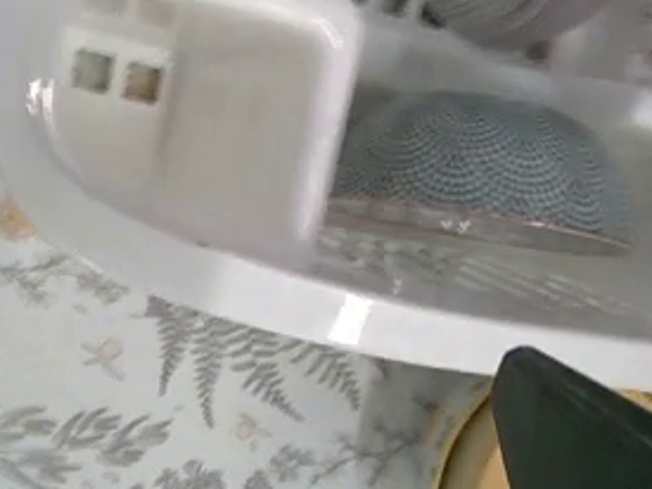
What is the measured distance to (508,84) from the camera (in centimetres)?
38.6

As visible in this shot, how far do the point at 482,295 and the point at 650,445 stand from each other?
194mm

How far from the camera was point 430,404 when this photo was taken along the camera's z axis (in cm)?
45.3

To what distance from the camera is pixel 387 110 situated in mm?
327

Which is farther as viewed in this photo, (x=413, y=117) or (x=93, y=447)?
(x=93, y=447)

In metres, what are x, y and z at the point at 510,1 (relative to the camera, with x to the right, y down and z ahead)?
(0.074, -0.098, 0.379)

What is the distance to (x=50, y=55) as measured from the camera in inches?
7.76

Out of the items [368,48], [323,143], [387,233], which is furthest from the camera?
[368,48]

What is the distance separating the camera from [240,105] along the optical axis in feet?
1.016

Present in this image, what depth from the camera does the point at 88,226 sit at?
0.677 ft

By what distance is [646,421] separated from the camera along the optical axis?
0.111 m

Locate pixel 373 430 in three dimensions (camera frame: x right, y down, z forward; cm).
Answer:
(2.1, 8.8, 43.9)

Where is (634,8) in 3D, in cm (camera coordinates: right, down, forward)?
(14.1, -10.9, 43.9)

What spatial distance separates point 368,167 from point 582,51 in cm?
18.2

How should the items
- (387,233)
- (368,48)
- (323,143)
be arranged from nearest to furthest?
1. (323,143)
2. (387,233)
3. (368,48)

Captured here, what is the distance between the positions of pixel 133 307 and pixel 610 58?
0.251 meters

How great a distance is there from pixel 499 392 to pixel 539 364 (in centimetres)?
1.8

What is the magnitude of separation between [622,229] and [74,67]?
20.4 centimetres

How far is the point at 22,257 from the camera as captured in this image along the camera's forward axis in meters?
0.346

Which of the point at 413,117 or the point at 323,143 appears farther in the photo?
the point at 413,117

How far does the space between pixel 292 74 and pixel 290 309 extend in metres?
0.083

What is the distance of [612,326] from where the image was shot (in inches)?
12.22
